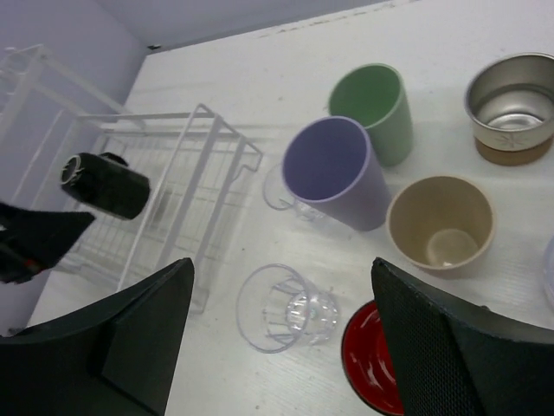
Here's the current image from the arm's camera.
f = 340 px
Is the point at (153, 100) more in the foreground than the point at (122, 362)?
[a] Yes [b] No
[b] No

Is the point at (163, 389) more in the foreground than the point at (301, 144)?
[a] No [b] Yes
[b] Yes

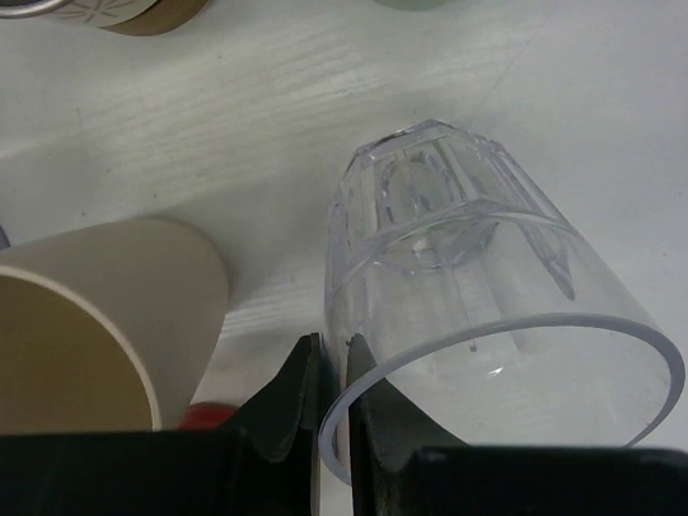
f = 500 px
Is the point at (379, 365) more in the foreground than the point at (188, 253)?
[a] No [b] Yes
[b] Yes

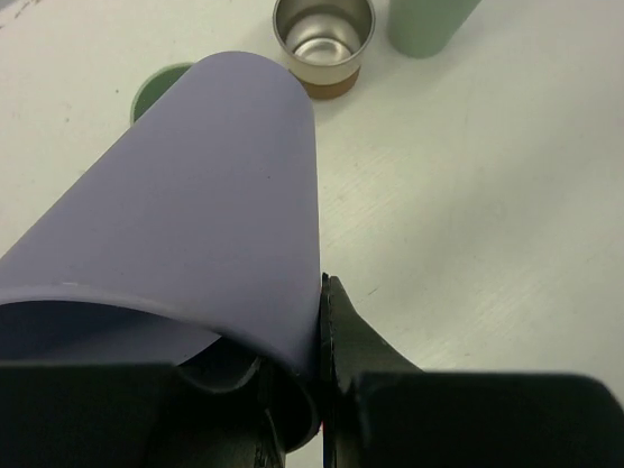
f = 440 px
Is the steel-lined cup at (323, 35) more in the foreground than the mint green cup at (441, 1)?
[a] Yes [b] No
[b] No

